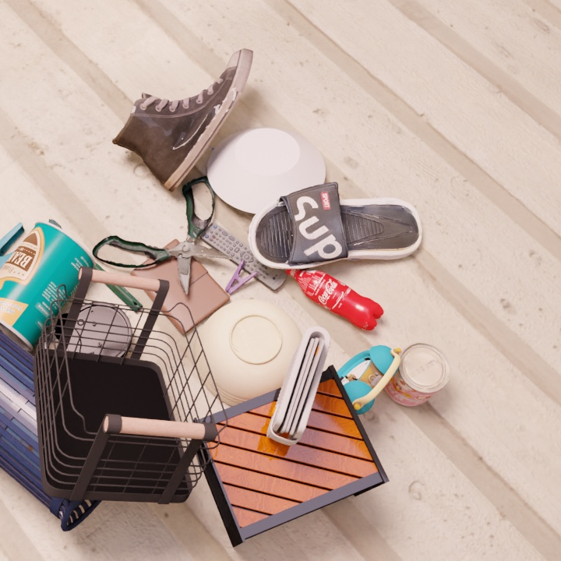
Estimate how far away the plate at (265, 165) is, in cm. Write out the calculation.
Edge pixels: (215, 193), (315, 147)
Actual size across the view: about 16.1 cm
Size in the image = sqrt((315 - 215)^2 + (193 - 147)^2) = 110 px
Focal length: about 710 px
Distance from the camera = focal length * actual size / size in the image = 710 * 16.1 / 110 = 103.9 cm
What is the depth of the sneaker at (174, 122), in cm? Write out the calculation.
Edge pixels: (248, 49), (153, 176)
Actual size across the view: about 22.9 cm
Size in the image = sqrt((248 - 153)^2 + (176 - 49)^2) = 159 px
Distance from the camera = focal length * actual size / size in the image = 710 * 22.9 / 159 = 102.3 cm
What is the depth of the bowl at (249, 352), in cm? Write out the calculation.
Edge pixels: (208, 365), (301, 331)
Actual size across the view: about 12.9 cm
Size in the image = sqrt((301 - 208)^2 + (365 - 331)^2) = 99 px
Distance from the camera = focal length * actual size / size in the image = 710 * 12.9 / 99 = 92.5 cm
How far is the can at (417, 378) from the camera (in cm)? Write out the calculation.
Edge pixels: (432, 345), (404, 406)
Actual size across the view: about 8.6 cm
Size in the image = sqrt((432 - 404)^2 + (406 - 345)^2) = 67 px
Distance from the camera = focal length * actual size / size in the image = 710 * 8.6 / 67 = 91.1 cm
